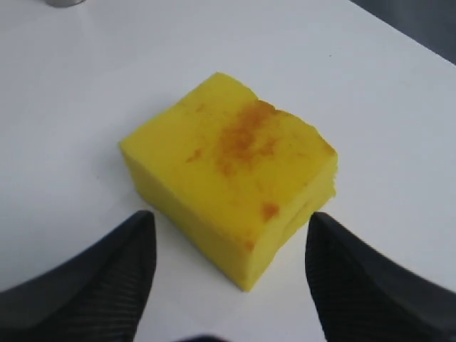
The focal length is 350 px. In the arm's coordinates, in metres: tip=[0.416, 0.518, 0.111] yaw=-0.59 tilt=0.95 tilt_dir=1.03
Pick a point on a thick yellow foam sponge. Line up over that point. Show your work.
Thick yellow foam sponge: at (229, 163)
Where the gripper would land: (237, 321)
Error right in the image ≈ -0.003 m
Error up in the image ≈ 0.082 m
Image right, in the arm's axes = (cos(yaw), sin(yaw)) = (cos(-0.59), sin(-0.59)) = (0.831, -0.556)
Image up, in the arm's axes = (-sin(yaw), cos(yaw)) = (0.556, 0.831)
Move = error right × image right + error up × image up = -0.003 × (0.831, -0.556) + 0.082 × (0.556, 0.831) = (0.043, 0.070) m
New position = tip + move = (0.416, 0.518) + (0.043, 0.070) = (0.459, 0.588) m
Length of the move = √(0.043² + 0.070²) = 0.082 m
Lined up before moving (within 0.02 m)? 0.082 ≥ 0.02, so no
